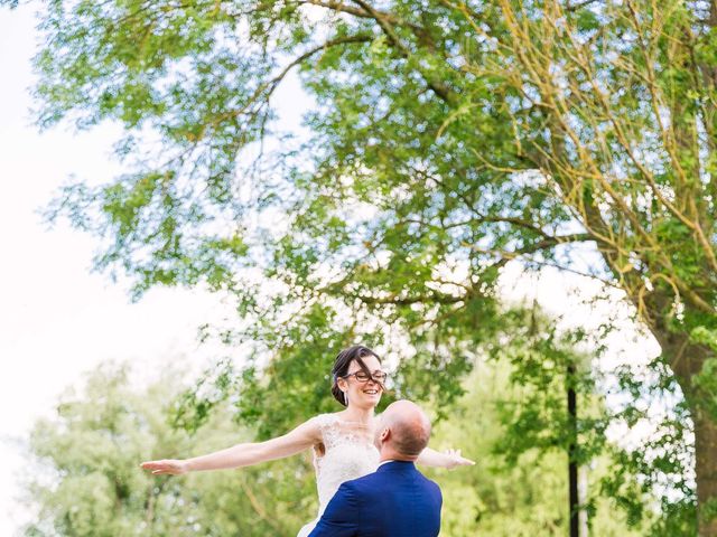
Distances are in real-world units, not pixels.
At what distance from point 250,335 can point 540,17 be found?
5334mm

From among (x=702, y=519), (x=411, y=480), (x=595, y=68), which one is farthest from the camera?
(x=702, y=519)

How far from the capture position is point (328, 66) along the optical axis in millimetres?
14789

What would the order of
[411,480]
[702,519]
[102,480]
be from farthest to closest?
[102,480] → [702,519] → [411,480]

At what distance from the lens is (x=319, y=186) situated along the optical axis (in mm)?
14992

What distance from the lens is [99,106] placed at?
1511 cm

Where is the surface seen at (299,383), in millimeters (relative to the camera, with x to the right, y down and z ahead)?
(-740, 1445, 15078)

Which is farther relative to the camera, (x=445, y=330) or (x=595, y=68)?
(x=445, y=330)

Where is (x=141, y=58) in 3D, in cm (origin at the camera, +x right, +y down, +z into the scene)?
(-270, -261, 1491)

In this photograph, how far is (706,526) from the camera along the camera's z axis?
47.0 feet

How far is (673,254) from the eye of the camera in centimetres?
1216

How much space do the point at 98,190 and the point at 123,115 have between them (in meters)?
1.00

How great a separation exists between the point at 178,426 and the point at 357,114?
4726 mm

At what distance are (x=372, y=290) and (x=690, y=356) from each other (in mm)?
3962

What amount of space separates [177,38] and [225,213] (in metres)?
2.29

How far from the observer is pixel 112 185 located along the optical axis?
49.4ft

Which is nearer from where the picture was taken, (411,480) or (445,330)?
(411,480)

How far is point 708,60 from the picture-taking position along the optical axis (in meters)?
11.6

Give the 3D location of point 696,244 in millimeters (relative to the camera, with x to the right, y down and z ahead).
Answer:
(3202, -228, 11359)

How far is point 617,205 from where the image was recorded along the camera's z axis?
35.7 feet

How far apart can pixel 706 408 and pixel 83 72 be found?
27.4 feet

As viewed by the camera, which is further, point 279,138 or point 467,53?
point 279,138

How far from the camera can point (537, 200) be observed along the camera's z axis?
1496cm
